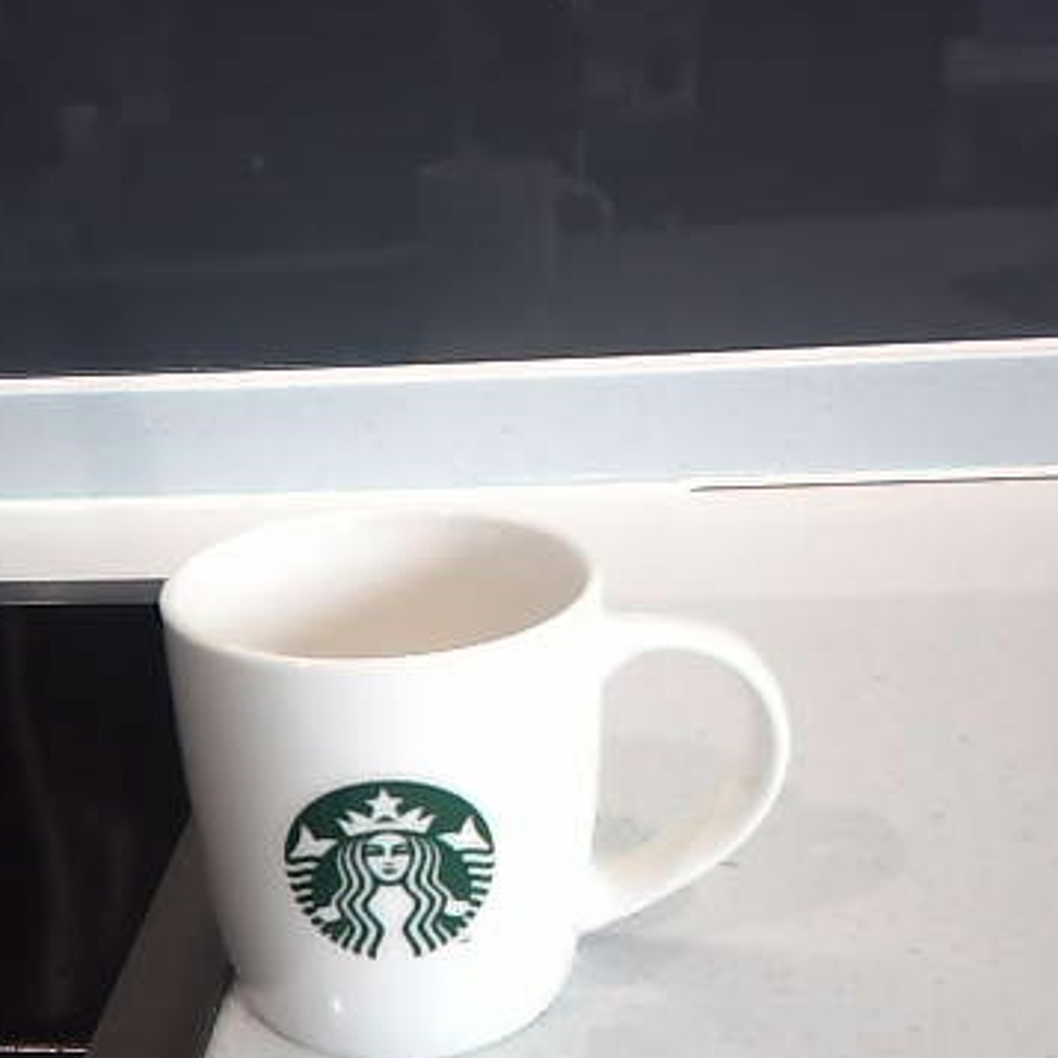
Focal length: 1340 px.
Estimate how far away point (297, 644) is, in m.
0.28
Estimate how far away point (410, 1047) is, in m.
0.27
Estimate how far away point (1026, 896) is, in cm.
31.1
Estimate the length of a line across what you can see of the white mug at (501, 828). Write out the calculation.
Physical size ≈ 10.4 cm
Edge pixels: (448, 511), (533, 1020)
Size in pixels = √((533 - 448)² + (1020 - 511)²) = 516 px
